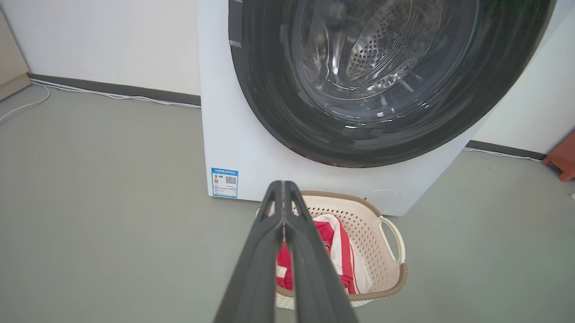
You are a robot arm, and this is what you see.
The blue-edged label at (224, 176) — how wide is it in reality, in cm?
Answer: 7.2
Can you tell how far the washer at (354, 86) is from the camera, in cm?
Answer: 45.2
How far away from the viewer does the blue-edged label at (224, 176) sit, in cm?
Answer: 60.9
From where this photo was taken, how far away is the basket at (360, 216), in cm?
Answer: 57.4
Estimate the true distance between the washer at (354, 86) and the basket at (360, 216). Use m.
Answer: 0.322
